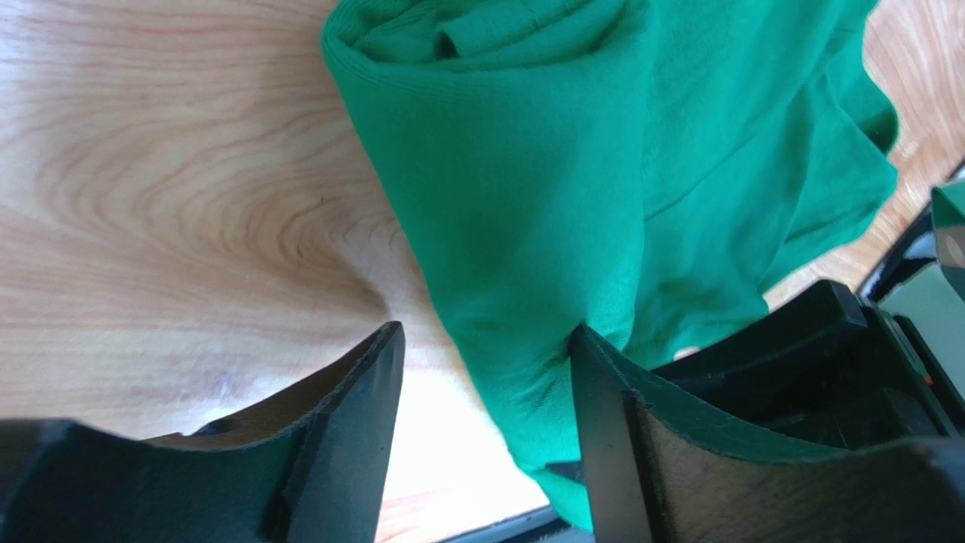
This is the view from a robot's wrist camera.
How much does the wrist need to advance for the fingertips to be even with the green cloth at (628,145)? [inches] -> 1.6
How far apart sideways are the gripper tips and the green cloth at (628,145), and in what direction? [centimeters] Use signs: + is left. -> -4.1
